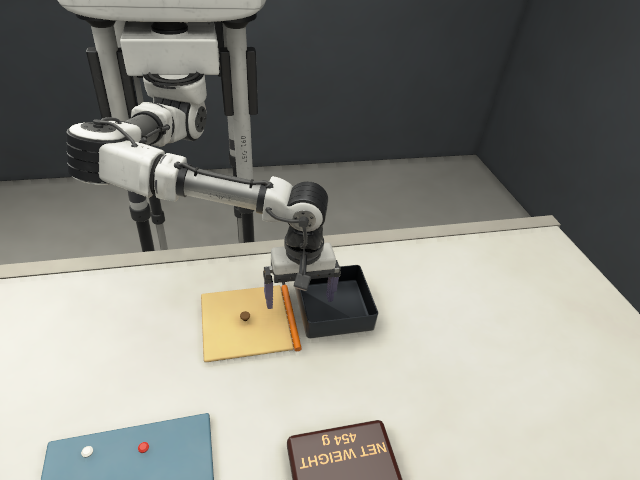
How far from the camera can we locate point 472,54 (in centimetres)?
246.9

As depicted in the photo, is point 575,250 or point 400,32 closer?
point 575,250

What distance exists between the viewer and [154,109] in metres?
0.954

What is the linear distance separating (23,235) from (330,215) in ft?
4.670

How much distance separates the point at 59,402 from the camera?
29.71 inches

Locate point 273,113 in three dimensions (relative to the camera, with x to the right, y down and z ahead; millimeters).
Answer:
(-247, -671, 2442)

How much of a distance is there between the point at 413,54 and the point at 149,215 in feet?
5.497

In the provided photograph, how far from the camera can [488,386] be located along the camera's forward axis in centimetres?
83.7

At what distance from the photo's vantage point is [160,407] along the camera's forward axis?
0.761 metres

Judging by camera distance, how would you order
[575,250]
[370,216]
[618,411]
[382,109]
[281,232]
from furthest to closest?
[382,109] → [370,216] → [281,232] → [575,250] → [618,411]

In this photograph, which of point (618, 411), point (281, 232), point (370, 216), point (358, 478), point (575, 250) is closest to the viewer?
point (358, 478)

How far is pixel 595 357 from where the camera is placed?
0.904 metres

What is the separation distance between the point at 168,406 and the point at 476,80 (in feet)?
7.992

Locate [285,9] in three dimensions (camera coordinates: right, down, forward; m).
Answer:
(-0.159, -1.060, 2.117)

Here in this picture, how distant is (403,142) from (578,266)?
1.769 meters

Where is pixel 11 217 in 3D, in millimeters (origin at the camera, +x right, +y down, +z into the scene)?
(-1450, -106, 2163)

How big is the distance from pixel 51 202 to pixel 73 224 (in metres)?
0.229

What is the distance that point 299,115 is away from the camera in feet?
8.144

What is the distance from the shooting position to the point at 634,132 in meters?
1.819

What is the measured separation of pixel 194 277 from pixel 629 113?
182.1 centimetres

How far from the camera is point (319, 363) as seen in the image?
847mm

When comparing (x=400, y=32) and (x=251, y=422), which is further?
(x=400, y=32)

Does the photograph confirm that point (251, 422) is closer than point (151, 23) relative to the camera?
Yes
